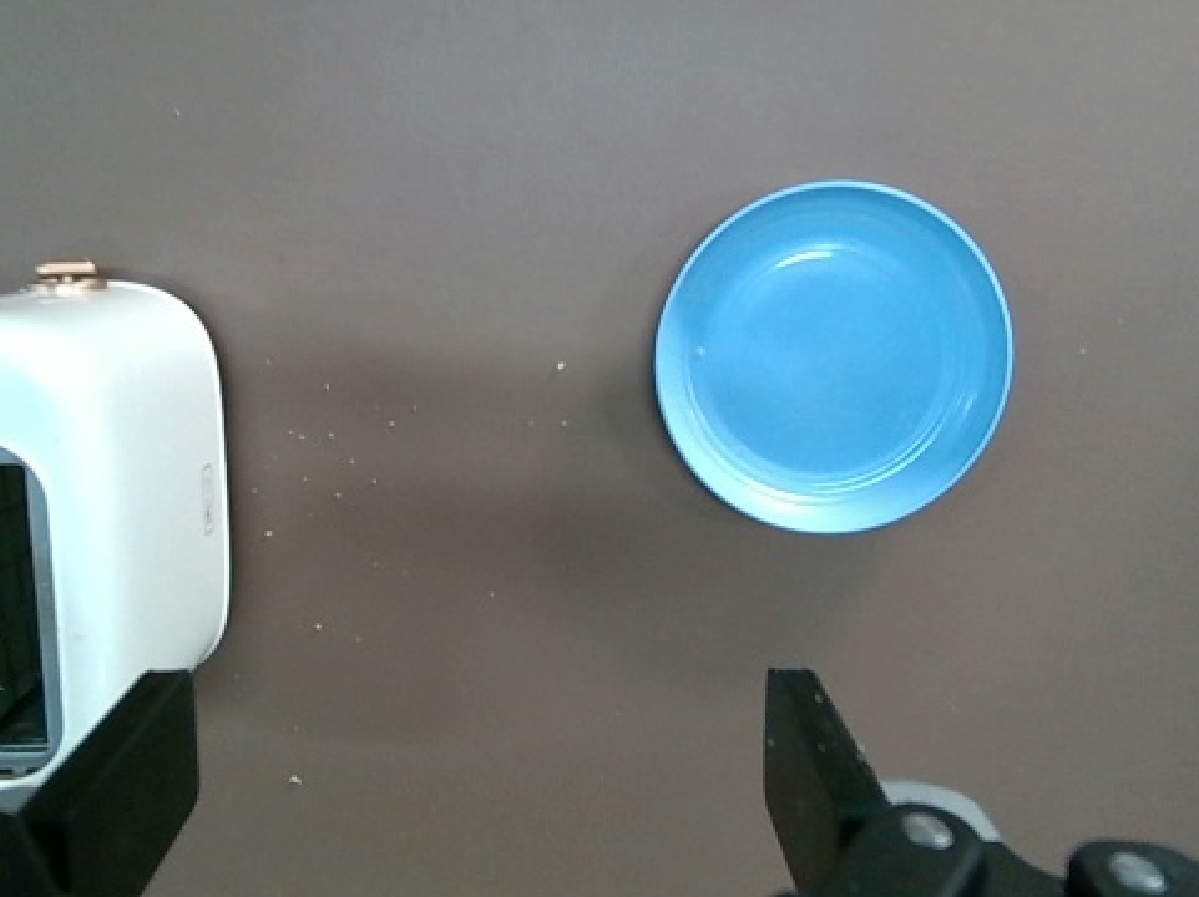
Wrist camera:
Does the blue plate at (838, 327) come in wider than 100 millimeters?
yes
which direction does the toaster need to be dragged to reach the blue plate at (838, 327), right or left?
right
